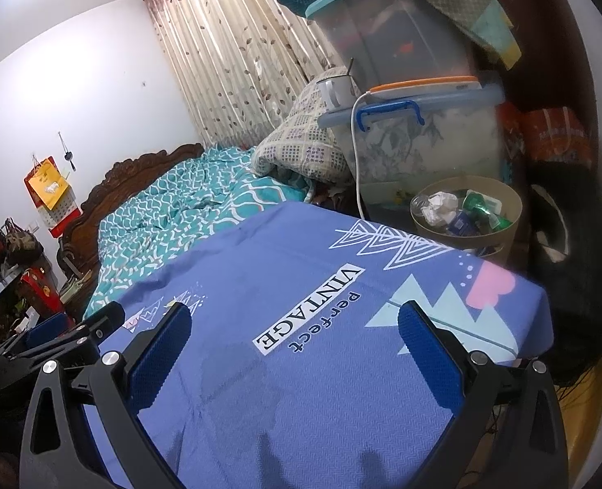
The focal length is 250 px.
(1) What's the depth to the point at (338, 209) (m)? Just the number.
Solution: 0.721
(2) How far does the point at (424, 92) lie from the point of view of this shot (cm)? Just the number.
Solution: 38.7
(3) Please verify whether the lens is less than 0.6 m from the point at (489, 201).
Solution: yes
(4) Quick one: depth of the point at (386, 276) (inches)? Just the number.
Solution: 12.0
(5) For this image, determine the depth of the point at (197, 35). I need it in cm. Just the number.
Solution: 142.6
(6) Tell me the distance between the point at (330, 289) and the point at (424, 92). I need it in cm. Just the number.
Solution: 41.5
